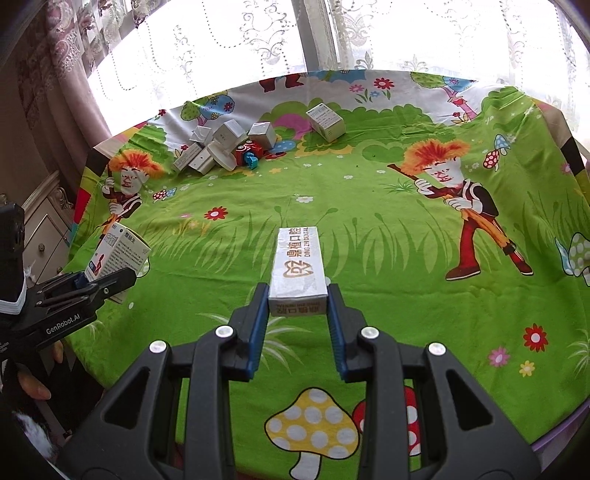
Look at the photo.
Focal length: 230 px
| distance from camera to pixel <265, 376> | 145 mm |
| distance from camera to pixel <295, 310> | 110 mm |
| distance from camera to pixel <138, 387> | 46 mm |
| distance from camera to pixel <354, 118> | 401 mm |
